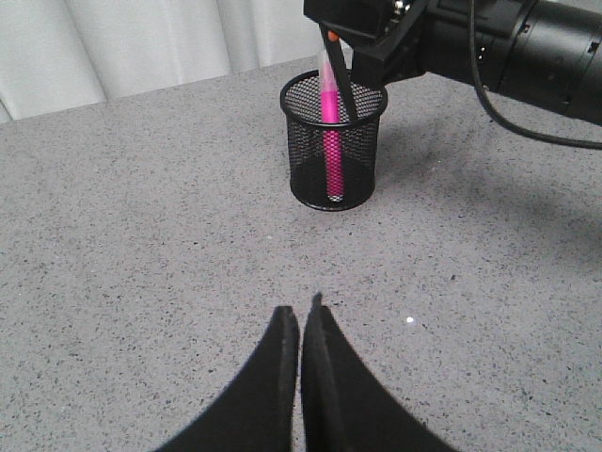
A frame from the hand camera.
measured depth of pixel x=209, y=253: 386 mm
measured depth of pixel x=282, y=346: 90 mm
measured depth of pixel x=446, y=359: 315 mm
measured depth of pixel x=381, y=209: 417 mm
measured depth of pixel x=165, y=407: 296 mm
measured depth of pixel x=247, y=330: 333 mm
